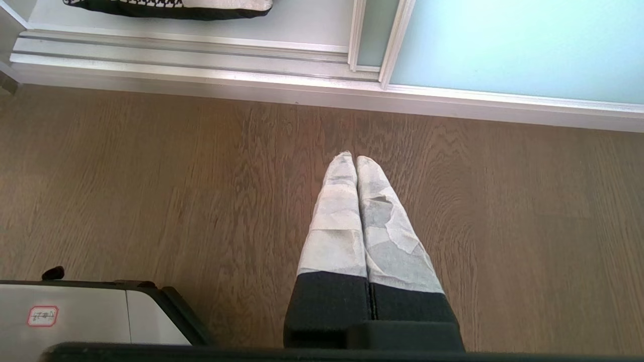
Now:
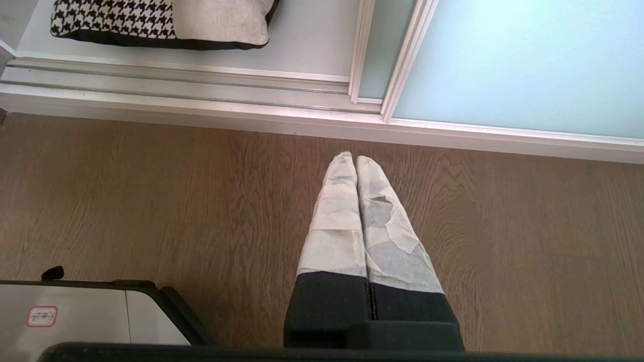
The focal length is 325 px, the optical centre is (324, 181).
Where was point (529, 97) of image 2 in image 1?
[519, 58]
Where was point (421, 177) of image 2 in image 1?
[418, 143]
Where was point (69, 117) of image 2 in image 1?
[78, 88]
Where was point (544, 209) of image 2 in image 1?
[536, 174]
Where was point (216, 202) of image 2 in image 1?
[220, 167]
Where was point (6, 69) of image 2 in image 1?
[18, 40]
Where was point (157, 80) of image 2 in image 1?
[164, 50]
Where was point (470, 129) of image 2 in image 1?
[464, 95]
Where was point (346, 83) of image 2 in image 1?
[345, 53]
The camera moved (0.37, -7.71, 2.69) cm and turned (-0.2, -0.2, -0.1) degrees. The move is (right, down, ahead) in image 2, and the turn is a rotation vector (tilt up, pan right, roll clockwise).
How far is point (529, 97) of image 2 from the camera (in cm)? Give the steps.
Match in image 1: (519, 58)
Lens distortion: small
With the camera's turn undone = (519, 58) rotated by (0.2, 0.2, 0.1) degrees = (521, 57)
Shift in y = 57 - 97 = -40 px
Pixels from centre = 57 - 181 = -124 px
Depth = (focal length * move down - pixels from centre * move ahead) / shift = (325 * (-7.71) - (-124) * 2.69) / (-40) = (-2505.75 - (-333.56)) / (-40) = -2172.19 / (-40) = 54.3 cm
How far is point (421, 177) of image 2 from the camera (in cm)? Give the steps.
Match in image 1: (418, 143)
Lens distortion: small
With the camera's turn undone = (418, 143) rotated by (0.2, 0.2, 0.1) degrees = (419, 142)
Shift in y = 142 - 177 = -35 px
Pixels from centre = 142 - 181 = -39 px
Depth = (focal length * move down - pixels from centre * move ahead) / shift = (325 * (-7.71) - (-39) * 2.69) / (-35) = (-2505.75 - (-104.91)) / (-35) = -2400.84 / (-35) = 68.6 cm
